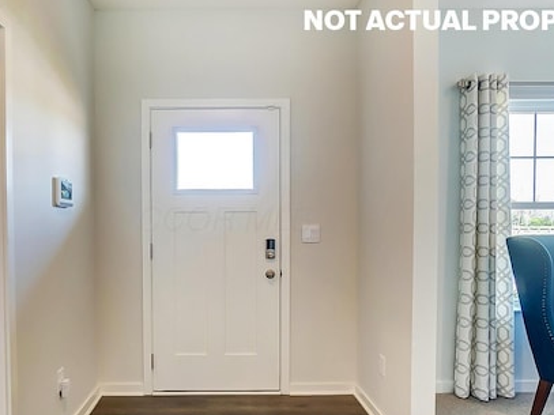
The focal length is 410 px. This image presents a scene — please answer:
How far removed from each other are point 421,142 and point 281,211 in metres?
1.07

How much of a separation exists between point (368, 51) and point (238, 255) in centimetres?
157

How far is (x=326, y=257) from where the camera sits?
289cm

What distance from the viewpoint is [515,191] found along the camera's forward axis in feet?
10.3

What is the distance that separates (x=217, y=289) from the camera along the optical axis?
2791 mm

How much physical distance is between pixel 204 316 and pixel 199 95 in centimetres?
153

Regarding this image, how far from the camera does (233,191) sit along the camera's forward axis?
9.22ft

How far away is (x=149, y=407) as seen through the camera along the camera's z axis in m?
2.53

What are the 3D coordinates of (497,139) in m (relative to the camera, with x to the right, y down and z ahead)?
(1.40, -0.44, 2.86)

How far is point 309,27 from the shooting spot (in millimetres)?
2900

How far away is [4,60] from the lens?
1.51 metres

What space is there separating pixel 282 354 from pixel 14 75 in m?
2.30

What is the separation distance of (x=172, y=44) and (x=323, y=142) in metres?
1.24

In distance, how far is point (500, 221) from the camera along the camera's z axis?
2.86m

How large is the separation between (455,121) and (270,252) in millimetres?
1542

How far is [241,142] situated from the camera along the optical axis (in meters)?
2.84

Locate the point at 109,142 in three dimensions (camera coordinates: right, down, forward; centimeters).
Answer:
(-116, -45, 270)

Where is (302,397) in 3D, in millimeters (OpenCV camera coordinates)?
(164, 1301, 2789)
